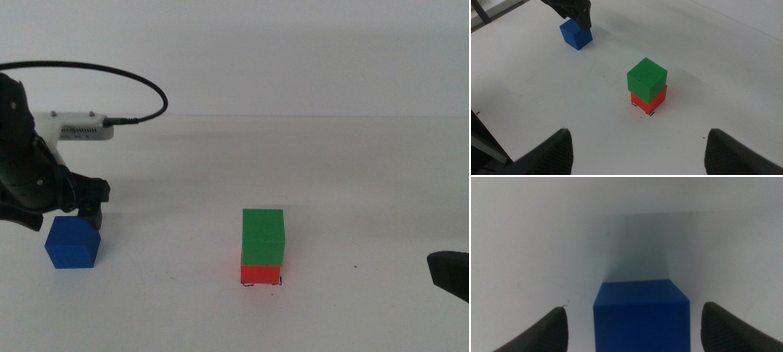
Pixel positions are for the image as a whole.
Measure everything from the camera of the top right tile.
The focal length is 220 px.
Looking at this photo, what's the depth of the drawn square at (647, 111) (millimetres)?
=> Roughly 438 mm
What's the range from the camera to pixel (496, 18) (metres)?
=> Roughly 0.678 m
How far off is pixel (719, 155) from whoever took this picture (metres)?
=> Roughly 0.102 m
